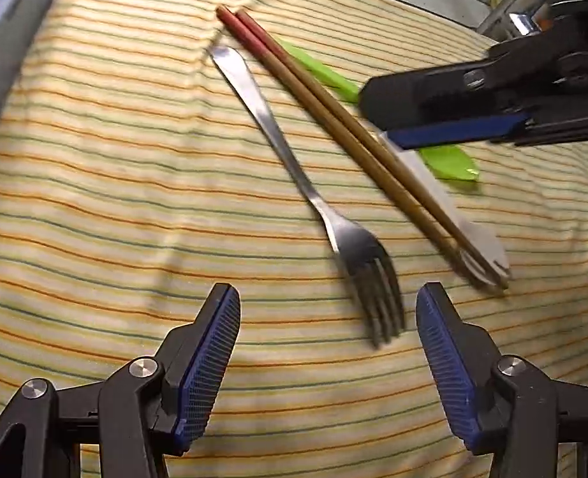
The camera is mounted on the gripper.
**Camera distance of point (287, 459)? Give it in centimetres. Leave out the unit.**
13.7

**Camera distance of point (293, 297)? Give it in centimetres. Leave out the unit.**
16.6

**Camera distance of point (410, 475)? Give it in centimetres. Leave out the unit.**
14.6

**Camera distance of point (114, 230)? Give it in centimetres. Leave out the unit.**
14.9

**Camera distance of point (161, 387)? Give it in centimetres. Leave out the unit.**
8.2

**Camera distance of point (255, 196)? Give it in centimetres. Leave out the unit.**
17.7

